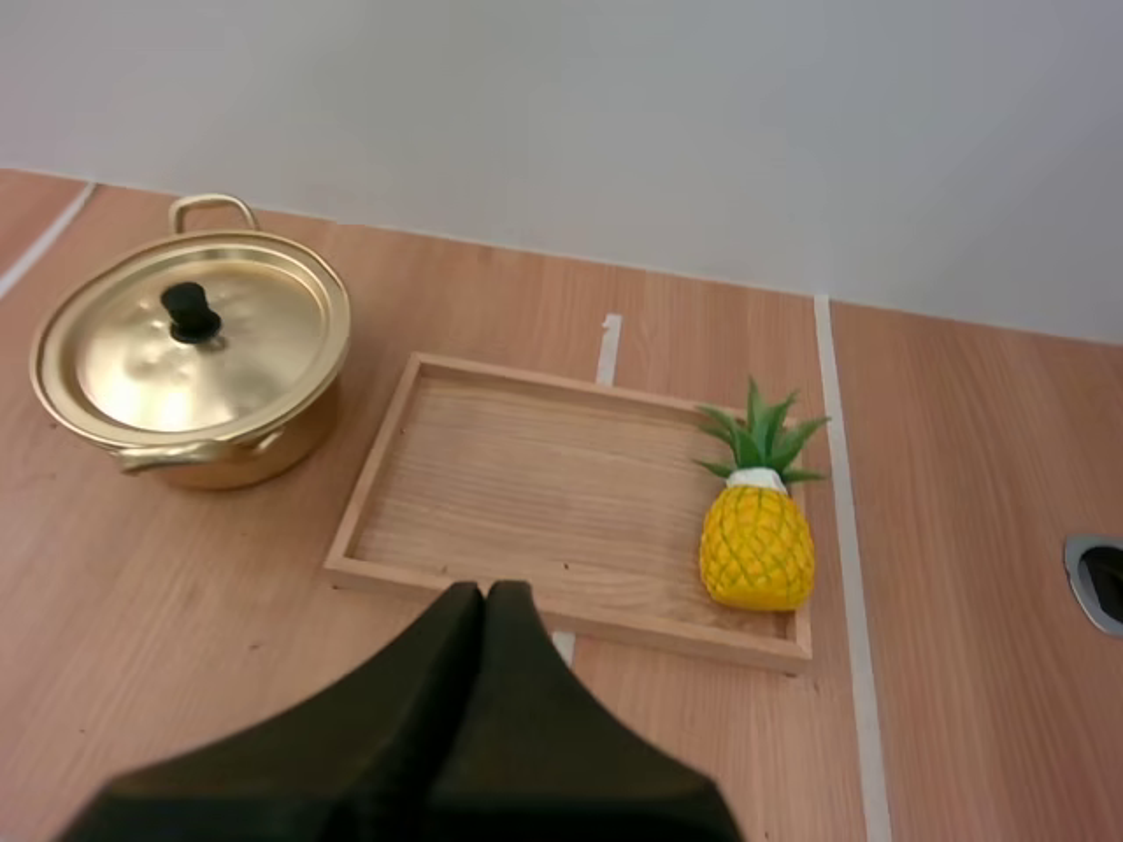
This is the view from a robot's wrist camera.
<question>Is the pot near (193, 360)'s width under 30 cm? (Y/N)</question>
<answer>Y.</answer>
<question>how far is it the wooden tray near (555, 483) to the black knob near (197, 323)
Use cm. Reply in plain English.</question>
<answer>distance from the wooden tray near (555, 483) to the black knob near (197, 323) is roughly 22.3 cm</answer>
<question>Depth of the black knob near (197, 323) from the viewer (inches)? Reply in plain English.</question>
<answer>The black knob near (197, 323) is at a depth of 14.8 in.</answer>
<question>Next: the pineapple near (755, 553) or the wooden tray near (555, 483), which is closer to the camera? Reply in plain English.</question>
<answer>In the depth comparison of the pineapple near (755, 553) and the wooden tray near (555, 483), the closer one is the pineapple.</answer>
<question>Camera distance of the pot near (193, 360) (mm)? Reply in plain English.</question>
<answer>From the lens, the pot near (193, 360) is about 374 mm away.</answer>
